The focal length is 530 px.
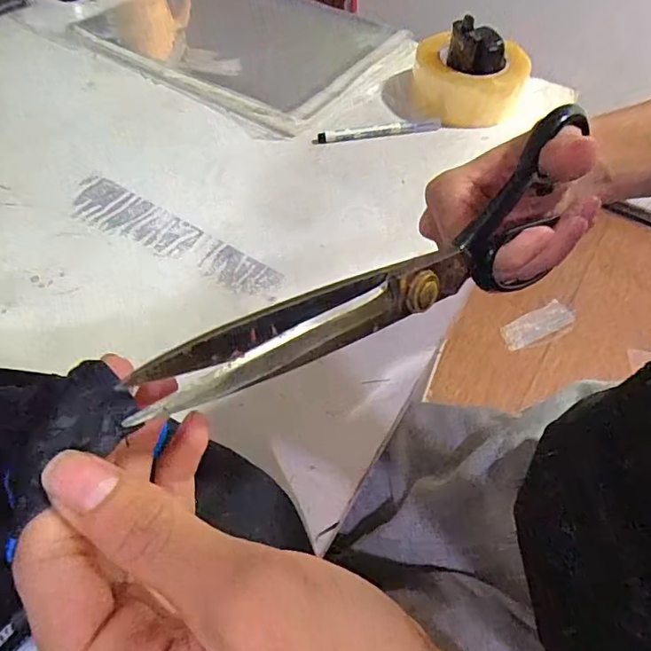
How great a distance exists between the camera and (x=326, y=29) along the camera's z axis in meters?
0.763

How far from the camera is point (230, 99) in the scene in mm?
621

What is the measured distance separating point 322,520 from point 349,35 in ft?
2.322

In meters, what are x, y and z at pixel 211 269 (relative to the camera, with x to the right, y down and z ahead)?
(-0.102, -0.050, 0.477)

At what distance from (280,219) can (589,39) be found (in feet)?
4.598

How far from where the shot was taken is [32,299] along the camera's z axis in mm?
452

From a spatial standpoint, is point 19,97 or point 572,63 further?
point 572,63

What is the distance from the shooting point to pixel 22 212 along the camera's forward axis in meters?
0.512

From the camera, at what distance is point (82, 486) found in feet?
0.419

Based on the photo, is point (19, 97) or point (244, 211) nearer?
point (244, 211)

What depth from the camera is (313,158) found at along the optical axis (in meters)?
0.574

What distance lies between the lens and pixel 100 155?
1.827ft

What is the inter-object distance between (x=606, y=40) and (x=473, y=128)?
3.845ft

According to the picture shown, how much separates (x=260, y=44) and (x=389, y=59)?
20.2cm

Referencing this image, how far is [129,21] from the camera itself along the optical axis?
2.609 feet

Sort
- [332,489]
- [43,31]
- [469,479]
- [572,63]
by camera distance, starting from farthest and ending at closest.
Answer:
[572,63], [43,31], [469,479], [332,489]

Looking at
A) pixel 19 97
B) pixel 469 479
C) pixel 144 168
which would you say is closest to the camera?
pixel 469 479

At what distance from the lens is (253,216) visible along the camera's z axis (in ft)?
1.694

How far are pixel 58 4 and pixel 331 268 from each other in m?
0.632

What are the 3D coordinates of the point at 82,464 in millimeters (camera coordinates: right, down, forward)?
(-60, 34, 130)

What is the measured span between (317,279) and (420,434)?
164mm

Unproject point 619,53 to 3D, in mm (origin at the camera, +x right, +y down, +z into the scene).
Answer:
(817, -756, 1481)

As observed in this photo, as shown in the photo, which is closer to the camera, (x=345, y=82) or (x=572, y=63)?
(x=345, y=82)
